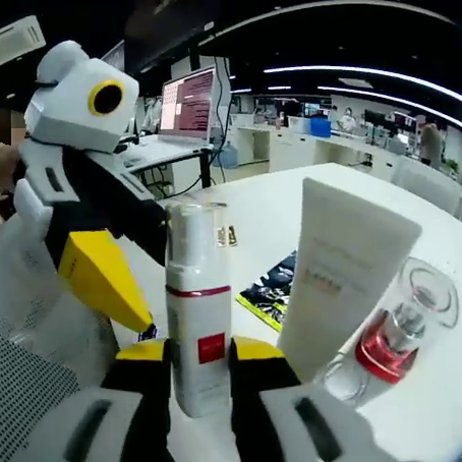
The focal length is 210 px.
How wide is the white pump bottle, for grasping purposes? Use inches.
Answer: around 1.2 inches
From this vantage point, how far off is the white squeeze tube? Use inches.
Answer: around 3.3 inches
